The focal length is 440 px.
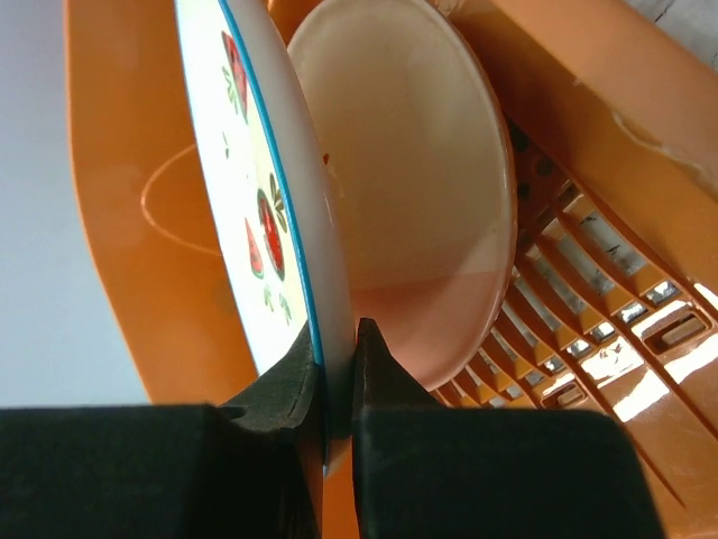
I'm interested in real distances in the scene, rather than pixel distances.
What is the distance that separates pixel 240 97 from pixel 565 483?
0.559 feet

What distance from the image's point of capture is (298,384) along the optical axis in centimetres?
9.0

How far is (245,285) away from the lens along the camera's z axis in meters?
0.261

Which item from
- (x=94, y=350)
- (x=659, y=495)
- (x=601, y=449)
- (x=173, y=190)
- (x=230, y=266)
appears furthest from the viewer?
(x=94, y=350)

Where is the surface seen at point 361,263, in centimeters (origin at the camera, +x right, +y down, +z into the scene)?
(0.0, -0.5, 24.2)

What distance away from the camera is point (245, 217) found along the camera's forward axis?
0.222 metres

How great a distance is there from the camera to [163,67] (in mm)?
263

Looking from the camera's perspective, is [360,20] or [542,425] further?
[360,20]

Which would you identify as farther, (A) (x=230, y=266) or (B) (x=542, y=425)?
(A) (x=230, y=266)

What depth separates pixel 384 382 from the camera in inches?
3.57

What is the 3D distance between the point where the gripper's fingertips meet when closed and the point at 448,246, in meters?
0.065

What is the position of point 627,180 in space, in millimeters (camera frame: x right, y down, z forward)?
(109, -38, 179)

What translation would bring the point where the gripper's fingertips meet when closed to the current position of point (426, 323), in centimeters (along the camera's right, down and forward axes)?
(3.6, 0.4, 5.5)

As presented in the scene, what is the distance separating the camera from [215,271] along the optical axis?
0.326 meters

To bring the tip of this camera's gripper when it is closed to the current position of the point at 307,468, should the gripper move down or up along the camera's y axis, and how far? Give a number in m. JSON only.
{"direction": "down", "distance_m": 0.017}

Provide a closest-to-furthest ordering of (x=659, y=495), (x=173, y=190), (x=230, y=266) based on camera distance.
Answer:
1. (x=659, y=495)
2. (x=230, y=266)
3. (x=173, y=190)

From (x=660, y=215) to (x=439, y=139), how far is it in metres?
0.092

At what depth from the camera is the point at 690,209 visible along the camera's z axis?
165 millimetres

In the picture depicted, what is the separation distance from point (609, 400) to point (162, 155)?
1.015 ft

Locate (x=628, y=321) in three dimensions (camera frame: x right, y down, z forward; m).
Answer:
(0.116, 0.022, 0.190)

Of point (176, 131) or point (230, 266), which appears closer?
point (230, 266)

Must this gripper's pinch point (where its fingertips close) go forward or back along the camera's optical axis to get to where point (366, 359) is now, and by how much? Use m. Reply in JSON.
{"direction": "back", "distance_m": 0.045}

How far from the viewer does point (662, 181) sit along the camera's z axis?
0.557 ft

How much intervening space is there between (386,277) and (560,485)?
196 millimetres

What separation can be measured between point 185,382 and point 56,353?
1.062 feet

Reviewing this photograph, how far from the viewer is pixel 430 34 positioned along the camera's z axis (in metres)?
0.171

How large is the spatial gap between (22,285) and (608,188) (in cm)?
47.4
